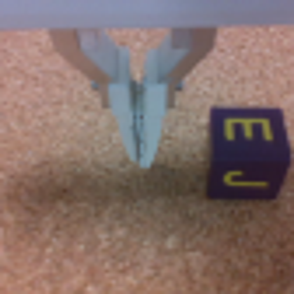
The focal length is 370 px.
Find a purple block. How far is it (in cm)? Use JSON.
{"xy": [243, 155], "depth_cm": 16.8}
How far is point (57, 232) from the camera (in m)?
0.188
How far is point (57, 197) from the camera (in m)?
0.201
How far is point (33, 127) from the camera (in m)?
0.235
